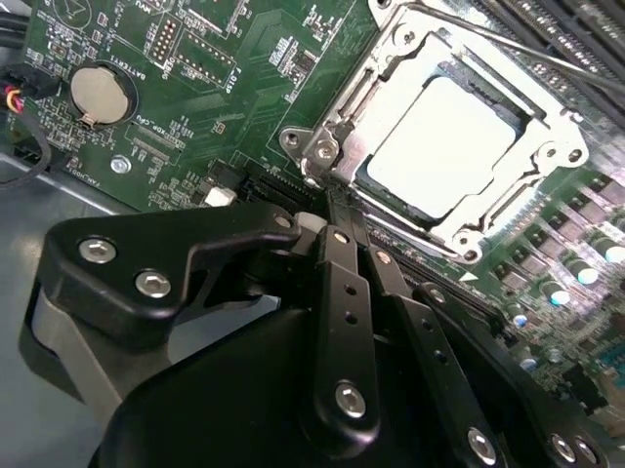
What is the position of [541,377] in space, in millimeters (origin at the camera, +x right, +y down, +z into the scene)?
(127, 81, 212)

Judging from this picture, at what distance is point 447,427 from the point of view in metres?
0.065

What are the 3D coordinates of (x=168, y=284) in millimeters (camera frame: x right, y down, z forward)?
(-26, 10, 71)

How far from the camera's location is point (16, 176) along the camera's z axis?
0.472ft

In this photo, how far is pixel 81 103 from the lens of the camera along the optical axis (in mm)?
138

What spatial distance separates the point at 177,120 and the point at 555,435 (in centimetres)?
14.7

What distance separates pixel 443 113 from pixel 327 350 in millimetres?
99

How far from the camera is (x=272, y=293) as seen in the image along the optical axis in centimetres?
11.2

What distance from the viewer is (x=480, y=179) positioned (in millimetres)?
147

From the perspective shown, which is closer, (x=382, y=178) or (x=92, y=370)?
(x=92, y=370)

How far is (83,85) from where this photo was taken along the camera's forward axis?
0.440ft

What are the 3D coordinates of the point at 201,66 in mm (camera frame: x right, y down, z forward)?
(-38, -58, 136)

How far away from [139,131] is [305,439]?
0.427 ft

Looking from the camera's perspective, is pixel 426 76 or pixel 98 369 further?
pixel 426 76

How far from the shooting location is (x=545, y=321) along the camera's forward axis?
19.1 cm

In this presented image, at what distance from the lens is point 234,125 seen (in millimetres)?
146

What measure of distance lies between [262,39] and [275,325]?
9.9cm

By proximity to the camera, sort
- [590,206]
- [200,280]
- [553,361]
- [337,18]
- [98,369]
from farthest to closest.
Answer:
1. [553,361]
2. [590,206]
3. [337,18]
4. [200,280]
5. [98,369]

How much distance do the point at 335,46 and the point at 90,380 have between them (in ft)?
0.394

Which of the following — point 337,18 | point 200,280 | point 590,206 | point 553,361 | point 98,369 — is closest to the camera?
point 98,369

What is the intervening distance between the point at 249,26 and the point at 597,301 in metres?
0.196

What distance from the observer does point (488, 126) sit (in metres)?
0.136
